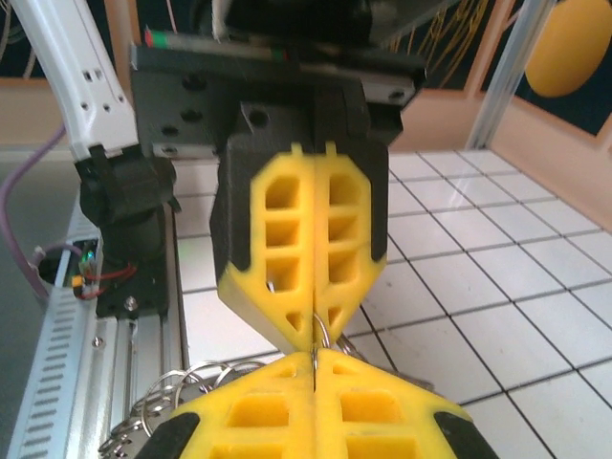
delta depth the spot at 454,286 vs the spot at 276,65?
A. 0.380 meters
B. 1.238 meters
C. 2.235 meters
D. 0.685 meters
A
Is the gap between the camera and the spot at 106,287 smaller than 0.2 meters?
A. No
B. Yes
A
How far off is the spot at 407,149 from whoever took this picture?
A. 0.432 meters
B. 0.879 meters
B
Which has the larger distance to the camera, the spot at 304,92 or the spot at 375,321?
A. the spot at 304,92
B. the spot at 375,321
B
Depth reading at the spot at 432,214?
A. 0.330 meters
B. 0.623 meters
B
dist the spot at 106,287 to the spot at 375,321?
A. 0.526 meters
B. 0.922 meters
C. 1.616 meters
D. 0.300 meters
D
